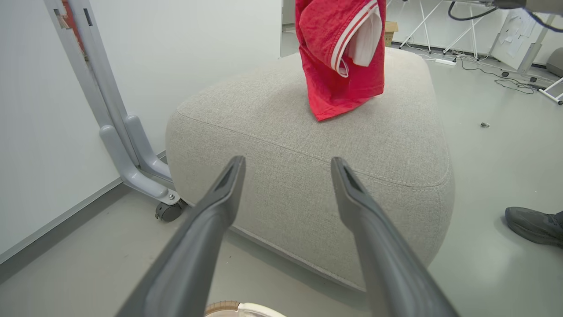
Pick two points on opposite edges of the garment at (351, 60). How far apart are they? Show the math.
Real size ~ 13.2 cm
Edge pixels: (301, 60), (383, 60)
Size in pixels = 383 - 301 = 82 px
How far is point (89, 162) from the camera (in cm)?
53.1
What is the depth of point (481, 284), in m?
0.49
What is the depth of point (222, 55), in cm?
86.5
